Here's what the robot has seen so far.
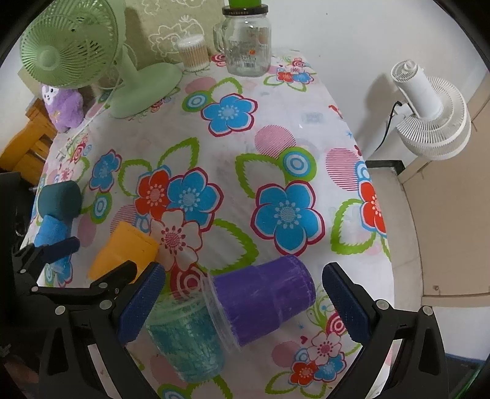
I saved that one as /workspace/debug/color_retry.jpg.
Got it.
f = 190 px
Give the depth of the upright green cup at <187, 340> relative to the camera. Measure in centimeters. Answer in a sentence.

From where the picture was taken, the upright green cup at <187, 340> is about 11.8cm away.

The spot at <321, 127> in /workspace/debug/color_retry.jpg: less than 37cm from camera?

Yes.

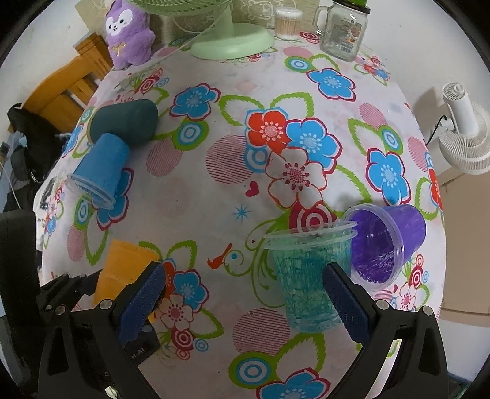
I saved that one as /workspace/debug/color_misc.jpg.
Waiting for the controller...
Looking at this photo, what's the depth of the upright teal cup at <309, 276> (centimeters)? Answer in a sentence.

The upright teal cup at <309, 276> appears at a camera distance of 11.8cm.

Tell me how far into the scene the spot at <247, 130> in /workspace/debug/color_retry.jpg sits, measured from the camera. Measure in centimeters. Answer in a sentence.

The estimated depth of the spot at <247, 130> in /workspace/debug/color_retry.jpg from the camera is 24.1cm.

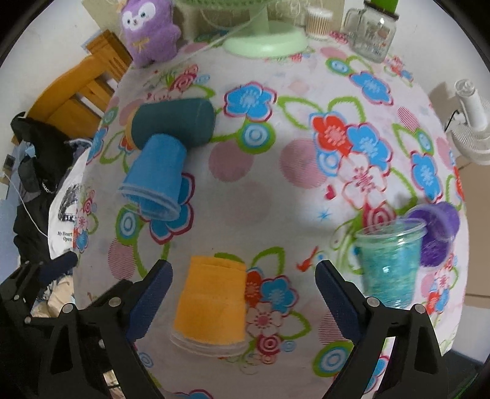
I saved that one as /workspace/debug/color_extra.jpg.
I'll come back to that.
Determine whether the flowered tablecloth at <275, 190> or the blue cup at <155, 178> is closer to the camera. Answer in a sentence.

Of the flowered tablecloth at <275, 190> and the blue cup at <155, 178>, the camera is closer to the blue cup.

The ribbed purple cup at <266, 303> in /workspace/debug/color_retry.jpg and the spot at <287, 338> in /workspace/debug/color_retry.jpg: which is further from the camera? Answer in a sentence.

Looking at the ribbed purple cup at <266, 303> in /workspace/debug/color_retry.jpg and the spot at <287, 338> in /workspace/debug/color_retry.jpg, the one further back is the spot at <287, 338> in /workspace/debug/color_retry.jpg.

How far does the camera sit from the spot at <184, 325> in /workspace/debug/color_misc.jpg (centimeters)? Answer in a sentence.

Along the camera's viewing axis, the spot at <184, 325> in /workspace/debug/color_misc.jpg is 16.8cm out.

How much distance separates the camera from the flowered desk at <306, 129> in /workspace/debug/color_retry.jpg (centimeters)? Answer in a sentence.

The distance from the camera to the flowered desk at <306, 129> in /workspace/debug/color_retry.jpg is 23.7cm.

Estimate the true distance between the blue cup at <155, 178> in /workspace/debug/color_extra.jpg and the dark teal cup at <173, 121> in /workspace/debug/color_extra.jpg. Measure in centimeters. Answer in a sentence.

The dark teal cup at <173, 121> in /workspace/debug/color_extra.jpg lies at a distance from the blue cup at <155, 178> in /workspace/debug/color_extra.jpg of about 7.2cm.

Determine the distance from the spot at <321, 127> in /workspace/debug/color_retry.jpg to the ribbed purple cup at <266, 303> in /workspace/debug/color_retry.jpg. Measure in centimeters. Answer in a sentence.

As the crow flies, the spot at <321, 127> in /workspace/debug/color_retry.jpg to the ribbed purple cup at <266, 303> in /workspace/debug/color_retry.jpg is 23.8cm.

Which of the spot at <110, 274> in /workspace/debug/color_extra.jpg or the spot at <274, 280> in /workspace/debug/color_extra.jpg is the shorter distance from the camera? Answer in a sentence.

Measured from the camera, the closer of the spot at <110, 274> in /workspace/debug/color_extra.jpg and the spot at <274, 280> in /workspace/debug/color_extra.jpg is the spot at <274, 280> in /workspace/debug/color_extra.jpg.

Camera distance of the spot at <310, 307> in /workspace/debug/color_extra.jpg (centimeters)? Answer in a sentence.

The estimated depth of the spot at <310, 307> in /workspace/debug/color_extra.jpg from the camera is 17.3cm.

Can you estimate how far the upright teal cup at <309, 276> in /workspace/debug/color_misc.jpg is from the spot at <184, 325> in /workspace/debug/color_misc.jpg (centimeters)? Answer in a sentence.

Going straight from the spot at <184, 325> in /workspace/debug/color_misc.jpg to the upright teal cup at <309, 276> in /workspace/debug/color_misc.jpg covers 14.4cm.

